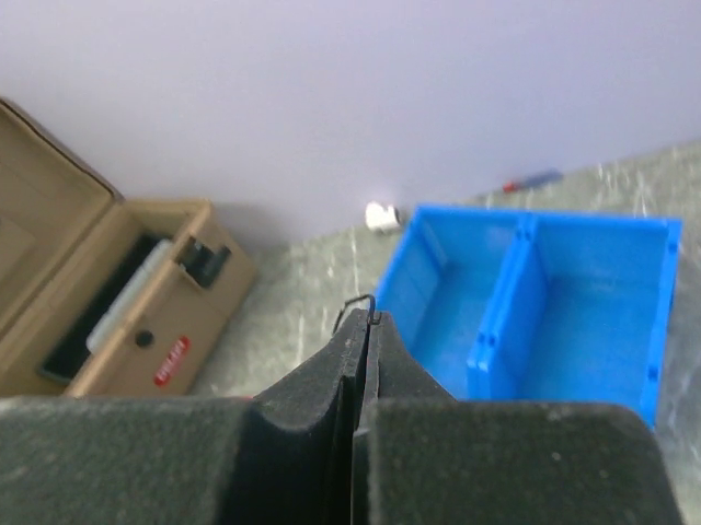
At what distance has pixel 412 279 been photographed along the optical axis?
2.009ft

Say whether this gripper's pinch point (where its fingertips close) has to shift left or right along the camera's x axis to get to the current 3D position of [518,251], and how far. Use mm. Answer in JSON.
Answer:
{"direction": "right", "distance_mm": 179}

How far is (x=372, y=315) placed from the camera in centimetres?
13.6

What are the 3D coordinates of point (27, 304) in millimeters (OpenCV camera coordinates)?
(-499, 65, 775)

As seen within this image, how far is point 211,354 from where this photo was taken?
792mm

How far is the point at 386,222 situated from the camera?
76.0 cm

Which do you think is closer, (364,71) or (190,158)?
(364,71)

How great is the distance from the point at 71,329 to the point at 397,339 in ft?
2.70

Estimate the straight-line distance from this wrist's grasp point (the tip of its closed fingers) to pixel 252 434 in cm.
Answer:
11.3

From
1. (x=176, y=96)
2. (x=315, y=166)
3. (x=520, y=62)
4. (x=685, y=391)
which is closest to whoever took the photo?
(x=685, y=391)

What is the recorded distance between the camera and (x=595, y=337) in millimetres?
524

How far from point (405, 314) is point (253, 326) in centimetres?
29.5

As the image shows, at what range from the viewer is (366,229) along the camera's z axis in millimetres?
813

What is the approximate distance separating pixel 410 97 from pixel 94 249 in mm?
575

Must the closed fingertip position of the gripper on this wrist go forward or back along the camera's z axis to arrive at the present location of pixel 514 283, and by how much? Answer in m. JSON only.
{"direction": "forward", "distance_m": 0.338}

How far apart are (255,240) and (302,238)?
0.319 ft

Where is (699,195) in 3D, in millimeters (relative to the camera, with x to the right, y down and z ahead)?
(448, -87, 571)

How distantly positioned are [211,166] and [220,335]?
0.902ft

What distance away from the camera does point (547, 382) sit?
520 mm

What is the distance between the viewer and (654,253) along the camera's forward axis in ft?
1.58

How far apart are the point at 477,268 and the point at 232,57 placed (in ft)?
1.41

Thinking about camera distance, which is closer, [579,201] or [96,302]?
[579,201]

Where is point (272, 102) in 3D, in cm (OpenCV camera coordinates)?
(-10.8, -22.3, 67.0)

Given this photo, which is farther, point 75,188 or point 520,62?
point 75,188

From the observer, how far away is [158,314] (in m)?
0.68

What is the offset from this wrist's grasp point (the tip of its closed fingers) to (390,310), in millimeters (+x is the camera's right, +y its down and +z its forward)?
(43, 40, 431)

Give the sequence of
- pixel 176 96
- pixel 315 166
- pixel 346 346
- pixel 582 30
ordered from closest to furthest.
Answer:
pixel 346 346, pixel 582 30, pixel 176 96, pixel 315 166
